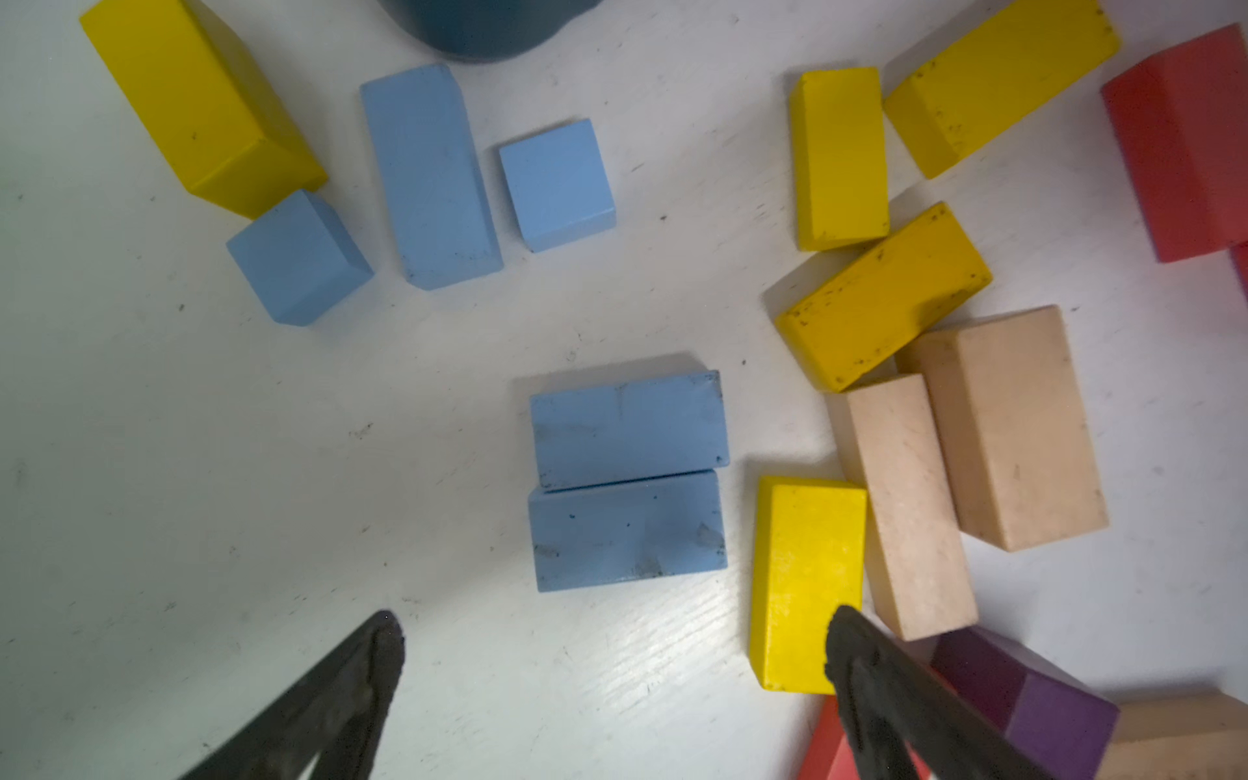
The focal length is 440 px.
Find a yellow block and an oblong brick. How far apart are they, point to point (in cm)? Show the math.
Yellow block: pixel (806, 574), depth: about 13.6 cm
Oblong brick: pixel (429, 176), depth: about 13.6 cm
Offset across the image: about 16.5 cm
Depth offset = 13.6 - 13.6 = 0.0 cm
Distance = sqrt(offset across the image^2 + depth offset^2) = sqrt(16.5^2 + 0.0^2) = 16.5 cm
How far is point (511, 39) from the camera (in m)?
0.14
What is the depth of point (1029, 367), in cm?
12.0
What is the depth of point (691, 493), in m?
0.14
